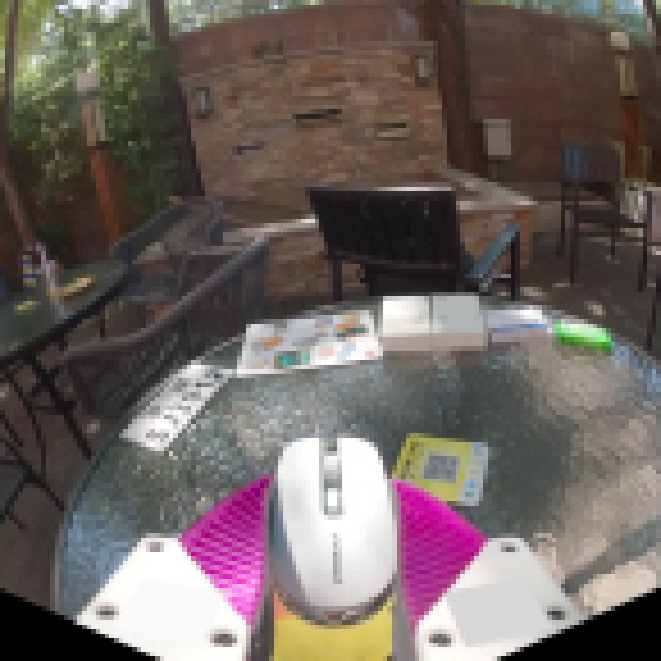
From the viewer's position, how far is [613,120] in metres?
3.650

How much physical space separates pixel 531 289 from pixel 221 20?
3.962m

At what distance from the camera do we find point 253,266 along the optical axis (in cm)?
91.8

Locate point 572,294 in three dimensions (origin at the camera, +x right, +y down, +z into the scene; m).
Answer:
(1.450, -0.220, 2.073)

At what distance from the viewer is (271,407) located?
489mm

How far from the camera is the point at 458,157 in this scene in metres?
3.758

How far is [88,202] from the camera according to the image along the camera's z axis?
3366mm

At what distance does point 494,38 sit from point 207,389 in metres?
4.825

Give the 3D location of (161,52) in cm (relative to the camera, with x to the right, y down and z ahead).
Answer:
(-163.1, -269.9, 288.6)

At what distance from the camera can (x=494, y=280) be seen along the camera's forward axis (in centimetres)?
137.8

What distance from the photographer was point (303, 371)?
549mm

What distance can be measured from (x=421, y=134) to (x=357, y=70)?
0.947m

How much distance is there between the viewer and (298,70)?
337.8 cm

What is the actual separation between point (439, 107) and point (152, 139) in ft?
9.461

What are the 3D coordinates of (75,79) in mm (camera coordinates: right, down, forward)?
(-2405, -2371, 2569)

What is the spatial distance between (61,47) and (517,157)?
513.5cm

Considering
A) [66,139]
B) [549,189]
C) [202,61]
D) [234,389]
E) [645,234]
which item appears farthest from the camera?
[549,189]

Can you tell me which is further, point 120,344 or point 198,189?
point 198,189

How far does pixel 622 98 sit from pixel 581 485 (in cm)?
436.4

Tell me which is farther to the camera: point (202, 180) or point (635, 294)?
point (202, 180)

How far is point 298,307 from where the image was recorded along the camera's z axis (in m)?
2.405

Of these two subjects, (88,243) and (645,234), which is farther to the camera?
(88,243)

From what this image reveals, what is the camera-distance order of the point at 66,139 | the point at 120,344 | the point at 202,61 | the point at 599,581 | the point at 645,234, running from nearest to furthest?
the point at 599,581 → the point at 120,344 → the point at 645,234 → the point at 66,139 → the point at 202,61
